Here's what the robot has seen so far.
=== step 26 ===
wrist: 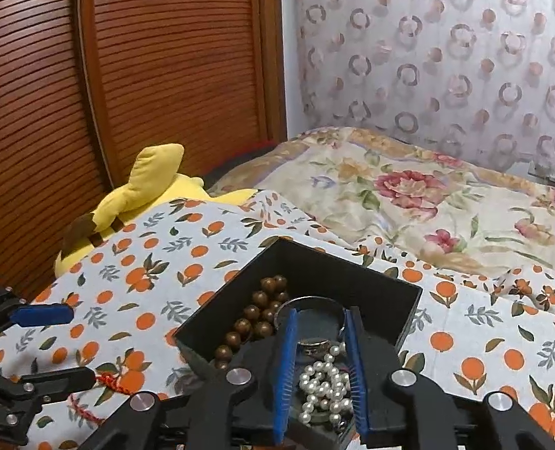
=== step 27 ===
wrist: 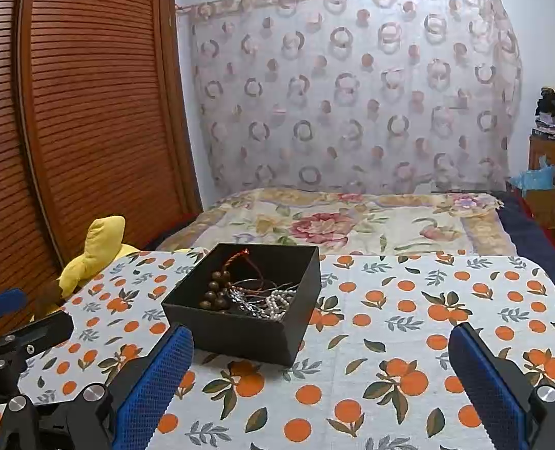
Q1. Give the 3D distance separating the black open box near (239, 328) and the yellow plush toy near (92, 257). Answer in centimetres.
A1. The Euclidean distance from the black open box near (239, 328) to the yellow plush toy near (92, 257) measures 53.8 centimeters.

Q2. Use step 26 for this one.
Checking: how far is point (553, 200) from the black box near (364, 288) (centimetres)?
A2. The real-world distance between point (553, 200) and the black box near (364, 288) is approximately 115.4 centimeters.

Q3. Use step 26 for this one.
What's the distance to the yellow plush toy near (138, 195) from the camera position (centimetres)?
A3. The image puts the yellow plush toy near (138, 195) at a depth of 58.9 centimeters.

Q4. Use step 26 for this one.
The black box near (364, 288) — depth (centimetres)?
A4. The black box near (364, 288) appears at a camera distance of 23.4 centimeters.

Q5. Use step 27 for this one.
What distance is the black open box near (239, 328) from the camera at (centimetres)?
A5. The black open box near (239, 328) lies at roughly 26.1 centimeters from the camera.

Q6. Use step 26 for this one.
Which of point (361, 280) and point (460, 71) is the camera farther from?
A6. When point (361, 280) and point (460, 71) are compared by camera distance, the farther is point (460, 71).

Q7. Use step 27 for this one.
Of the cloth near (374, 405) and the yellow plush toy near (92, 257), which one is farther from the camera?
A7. Of the yellow plush toy near (92, 257) and the cloth near (374, 405), the one farther from the camera is the yellow plush toy.

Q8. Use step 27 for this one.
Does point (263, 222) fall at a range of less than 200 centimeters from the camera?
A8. Yes

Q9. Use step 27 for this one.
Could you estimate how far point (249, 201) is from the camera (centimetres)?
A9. Point (249, 201) appears at a camera distance of 146.5 centimeters.

